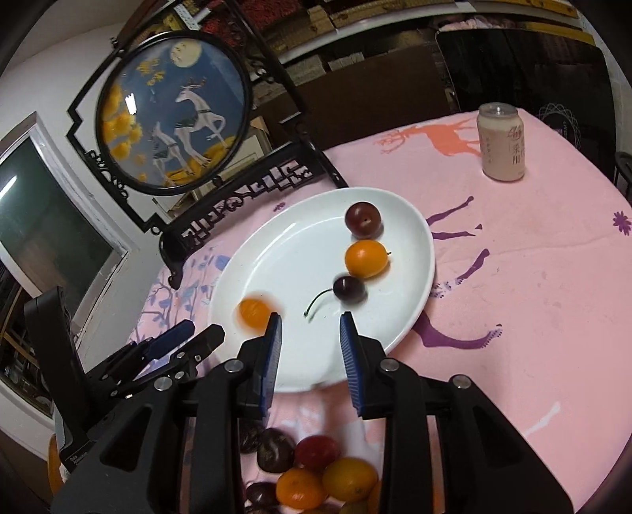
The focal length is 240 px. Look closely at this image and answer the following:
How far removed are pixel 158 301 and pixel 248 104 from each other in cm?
42.6

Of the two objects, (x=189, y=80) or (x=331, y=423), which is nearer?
(x=331, y=423)

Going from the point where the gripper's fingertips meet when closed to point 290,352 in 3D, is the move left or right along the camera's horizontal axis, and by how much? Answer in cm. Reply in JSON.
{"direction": "left", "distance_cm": 2.2}

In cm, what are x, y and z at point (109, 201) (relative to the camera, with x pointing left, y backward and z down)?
(106.3, -91.5, -29.9)

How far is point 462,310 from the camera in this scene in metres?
0.17

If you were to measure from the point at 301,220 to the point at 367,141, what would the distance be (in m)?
0.26

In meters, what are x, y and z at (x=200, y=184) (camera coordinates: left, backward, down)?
(0.201, -0.391, -0.133)

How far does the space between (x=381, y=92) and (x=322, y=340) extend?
3.257 ft

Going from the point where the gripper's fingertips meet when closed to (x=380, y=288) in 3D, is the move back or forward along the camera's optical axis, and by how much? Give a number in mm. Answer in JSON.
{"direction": "forward", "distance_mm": 90}

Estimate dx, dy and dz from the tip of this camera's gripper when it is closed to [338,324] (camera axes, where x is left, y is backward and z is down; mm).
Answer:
(-22, -86, 23)

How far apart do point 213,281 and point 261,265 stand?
0.10 metres

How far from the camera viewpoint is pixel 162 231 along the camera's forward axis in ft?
1.42

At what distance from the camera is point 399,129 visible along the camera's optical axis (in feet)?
1.43

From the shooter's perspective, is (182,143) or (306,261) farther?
(182,143)

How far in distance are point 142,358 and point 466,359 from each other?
268mm

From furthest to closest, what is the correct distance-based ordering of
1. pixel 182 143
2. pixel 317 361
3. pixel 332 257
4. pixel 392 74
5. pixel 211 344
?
pixel 392 74 > pixel 182 143 > pixel 332 257 > pixel 317 361 > pixel 211 344

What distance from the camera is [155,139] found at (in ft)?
1.06

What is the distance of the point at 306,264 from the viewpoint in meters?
0.29

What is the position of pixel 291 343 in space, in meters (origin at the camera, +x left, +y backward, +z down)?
(0.020, -0.223, 0.082)

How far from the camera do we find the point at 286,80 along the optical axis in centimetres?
31.0

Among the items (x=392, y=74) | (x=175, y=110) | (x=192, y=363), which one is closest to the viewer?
(x=192, y=363)

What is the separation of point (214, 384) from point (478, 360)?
0.572 feet

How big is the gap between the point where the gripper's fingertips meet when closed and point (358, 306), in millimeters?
98

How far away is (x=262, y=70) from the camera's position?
0.30 m

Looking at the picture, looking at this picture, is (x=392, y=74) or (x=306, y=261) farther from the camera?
(x=392, y=74)

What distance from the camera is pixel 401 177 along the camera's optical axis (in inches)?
12.84

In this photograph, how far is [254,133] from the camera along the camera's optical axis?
40.69 inches
